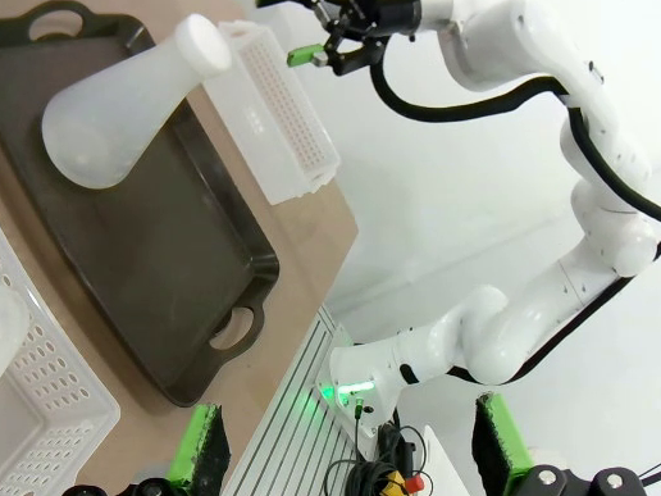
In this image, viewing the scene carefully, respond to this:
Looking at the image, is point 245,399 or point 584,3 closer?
point 245,399

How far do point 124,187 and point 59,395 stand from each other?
0.779ft

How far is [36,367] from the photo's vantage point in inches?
9.78

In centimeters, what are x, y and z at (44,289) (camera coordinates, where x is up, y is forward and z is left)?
(-2.9, 31.1, 22.1)

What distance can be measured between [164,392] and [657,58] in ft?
5.175

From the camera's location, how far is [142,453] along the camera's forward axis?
331mm

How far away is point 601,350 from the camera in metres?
1.457

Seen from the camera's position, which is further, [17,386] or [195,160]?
[195,160]

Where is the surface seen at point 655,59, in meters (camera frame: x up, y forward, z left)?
(0.610, 1.129, -1.019)

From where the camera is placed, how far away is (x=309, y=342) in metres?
1.019

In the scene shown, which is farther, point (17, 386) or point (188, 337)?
point (188, 337)

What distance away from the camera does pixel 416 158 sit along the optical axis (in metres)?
1.565

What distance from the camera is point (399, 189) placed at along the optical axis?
163.9 cm

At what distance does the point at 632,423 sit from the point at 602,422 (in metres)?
0.139

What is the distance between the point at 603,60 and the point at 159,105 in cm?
138.3

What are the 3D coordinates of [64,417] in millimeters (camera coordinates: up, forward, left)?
(-110, 258, 177)

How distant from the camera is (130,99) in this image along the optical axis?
1.079 feet

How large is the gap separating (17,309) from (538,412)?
1809 mm

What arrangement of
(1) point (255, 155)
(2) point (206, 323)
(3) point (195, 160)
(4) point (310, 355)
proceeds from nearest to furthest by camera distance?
(2) point (206, 323) < (3) point (195, 160) < (1) point (255, 155) < (4) point (310, 355)

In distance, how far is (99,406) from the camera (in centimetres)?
24.8

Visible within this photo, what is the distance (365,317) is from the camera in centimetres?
194.7

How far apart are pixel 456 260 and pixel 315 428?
3.231 feet

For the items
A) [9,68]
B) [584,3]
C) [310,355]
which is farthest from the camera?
[584,3]
